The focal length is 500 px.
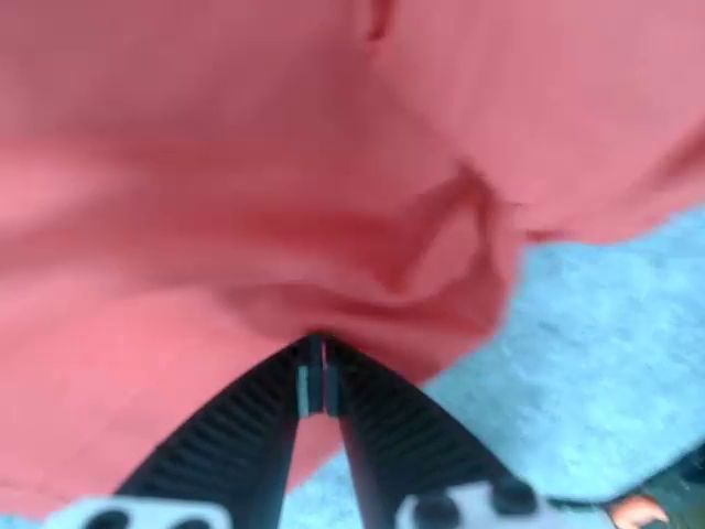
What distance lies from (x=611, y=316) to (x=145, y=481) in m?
0.123

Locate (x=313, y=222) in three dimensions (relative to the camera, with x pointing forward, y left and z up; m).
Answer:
(0.121, 0.007, 0.009)

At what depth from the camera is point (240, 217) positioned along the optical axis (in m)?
0.120

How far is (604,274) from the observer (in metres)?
0.127

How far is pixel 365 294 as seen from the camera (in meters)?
0.127

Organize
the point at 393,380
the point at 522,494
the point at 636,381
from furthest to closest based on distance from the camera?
the point at 636,381
the point at 393,380
the point at 522,494

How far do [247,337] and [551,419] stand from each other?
117 mm

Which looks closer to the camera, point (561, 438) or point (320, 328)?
point (320, 328)

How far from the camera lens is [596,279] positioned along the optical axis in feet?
0.420

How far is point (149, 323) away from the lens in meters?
0.133

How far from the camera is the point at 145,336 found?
0.135 meters

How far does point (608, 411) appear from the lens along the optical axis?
0.597 feet

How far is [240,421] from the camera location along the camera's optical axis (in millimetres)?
100

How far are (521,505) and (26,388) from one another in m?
0.134

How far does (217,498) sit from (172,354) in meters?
0.063

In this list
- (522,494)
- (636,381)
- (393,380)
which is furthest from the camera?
(636,381)

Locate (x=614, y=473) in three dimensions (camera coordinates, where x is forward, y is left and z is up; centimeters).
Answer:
(21.1, -11.4, -9.0)

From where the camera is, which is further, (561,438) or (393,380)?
(561,438)

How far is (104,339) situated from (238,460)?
6.5cm

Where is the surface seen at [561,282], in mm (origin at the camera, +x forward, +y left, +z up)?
(129, -55, -6)

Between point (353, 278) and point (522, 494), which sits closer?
point (522, 494)

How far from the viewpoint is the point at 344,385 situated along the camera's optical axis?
0.375 ft
